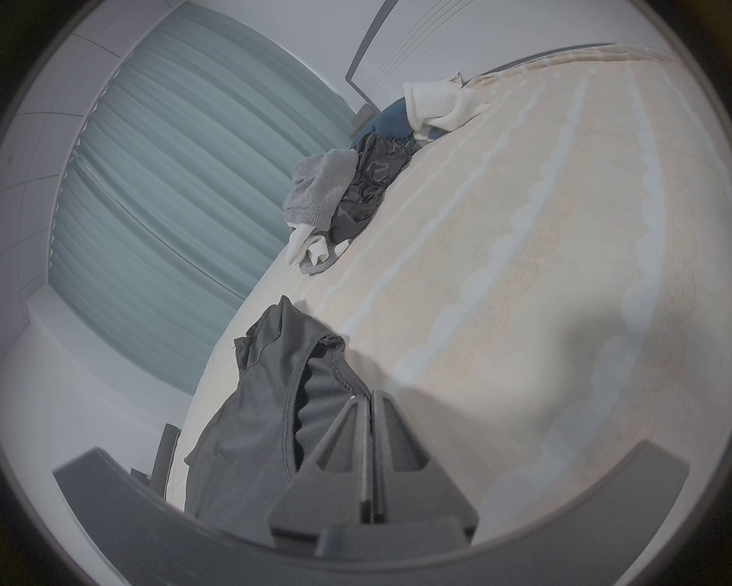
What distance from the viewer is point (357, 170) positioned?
313 millimetres

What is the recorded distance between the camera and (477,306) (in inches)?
3.78

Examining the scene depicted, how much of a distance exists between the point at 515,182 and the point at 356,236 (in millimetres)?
216

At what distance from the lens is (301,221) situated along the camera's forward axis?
0.845 feet

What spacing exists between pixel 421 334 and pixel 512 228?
88 millimetres

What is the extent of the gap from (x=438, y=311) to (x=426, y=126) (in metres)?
0.387

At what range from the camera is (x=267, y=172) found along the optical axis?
3.830 feet

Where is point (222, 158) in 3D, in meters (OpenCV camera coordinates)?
(-0.988, -0.929, 1.010)

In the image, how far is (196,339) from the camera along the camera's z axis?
58.83 inches

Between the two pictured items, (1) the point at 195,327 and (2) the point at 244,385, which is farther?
(1) the point at 195,327

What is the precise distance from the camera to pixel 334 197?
25.7 cm

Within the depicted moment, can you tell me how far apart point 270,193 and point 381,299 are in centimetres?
146.5

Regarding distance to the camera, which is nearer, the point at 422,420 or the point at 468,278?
the point at 422,420

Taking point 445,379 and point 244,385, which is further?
point 244,385

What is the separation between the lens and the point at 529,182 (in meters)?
0.109

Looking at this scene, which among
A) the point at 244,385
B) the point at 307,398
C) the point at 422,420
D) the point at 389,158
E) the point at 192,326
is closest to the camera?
the point at 422,420

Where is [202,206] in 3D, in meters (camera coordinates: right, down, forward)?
(-1.176, -0.617, 1.100)

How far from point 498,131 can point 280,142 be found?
57.78 inches

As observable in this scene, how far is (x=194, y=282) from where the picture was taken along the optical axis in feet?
4.239

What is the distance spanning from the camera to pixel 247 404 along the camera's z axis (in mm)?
203

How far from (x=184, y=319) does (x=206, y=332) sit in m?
0.238

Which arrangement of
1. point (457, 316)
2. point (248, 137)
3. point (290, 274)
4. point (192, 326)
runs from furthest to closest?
point (192, 326), point (248, 137), point (290, 274), point (457, 316)

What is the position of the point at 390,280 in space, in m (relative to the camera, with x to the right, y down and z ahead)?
(0.021, -0.010, 0.166)
